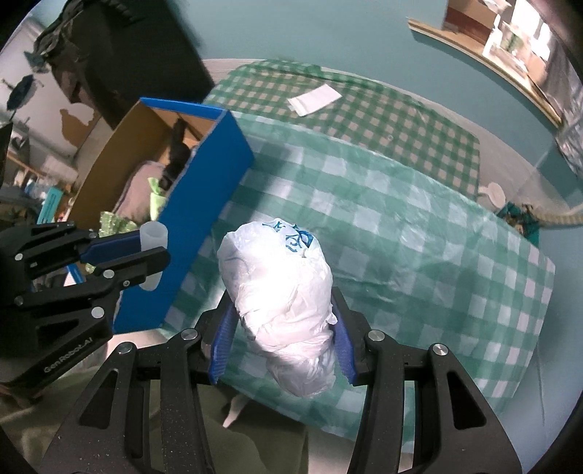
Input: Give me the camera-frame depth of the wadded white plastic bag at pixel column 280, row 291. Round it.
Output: 8 centimetres from the camera.
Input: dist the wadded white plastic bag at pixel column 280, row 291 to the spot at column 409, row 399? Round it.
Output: Just about 28 centimetres.
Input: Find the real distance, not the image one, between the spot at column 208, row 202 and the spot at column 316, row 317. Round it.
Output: Roughly 23 centimetres in a straight line.
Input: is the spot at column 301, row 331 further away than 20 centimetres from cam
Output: no
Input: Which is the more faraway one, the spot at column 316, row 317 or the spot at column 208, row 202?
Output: the spot at column 208, row 202
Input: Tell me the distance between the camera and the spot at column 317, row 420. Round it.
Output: 22 centimetres from the camera.
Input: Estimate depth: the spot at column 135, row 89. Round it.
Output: Close to 67 centimetres.
